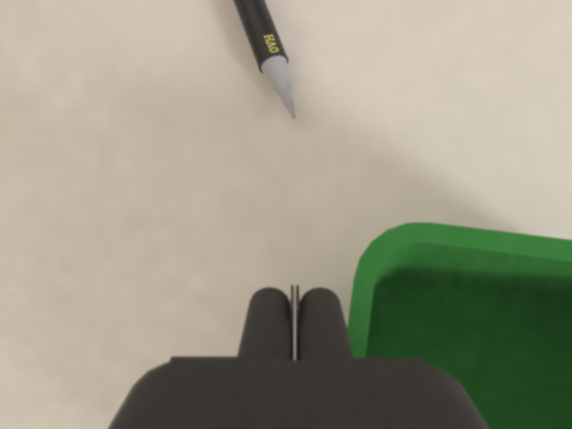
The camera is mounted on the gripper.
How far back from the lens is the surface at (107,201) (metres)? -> 0.247 metres
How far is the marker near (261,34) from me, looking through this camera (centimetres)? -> 23.8 centimetres
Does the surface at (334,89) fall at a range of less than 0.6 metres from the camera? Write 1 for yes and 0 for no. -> 1
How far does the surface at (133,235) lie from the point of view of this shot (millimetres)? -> 240 millimetres
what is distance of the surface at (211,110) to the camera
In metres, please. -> 0.250 metres
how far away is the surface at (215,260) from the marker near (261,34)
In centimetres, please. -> 11.4 centimetres
